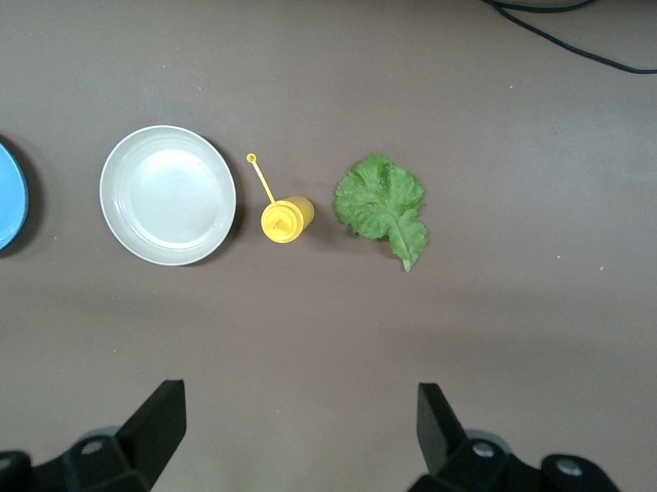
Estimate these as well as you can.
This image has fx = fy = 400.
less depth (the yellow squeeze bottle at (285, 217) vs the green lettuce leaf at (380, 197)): the yellow squeeze bottle
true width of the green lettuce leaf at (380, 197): 14 centimeters
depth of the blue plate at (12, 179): 58 centimeters
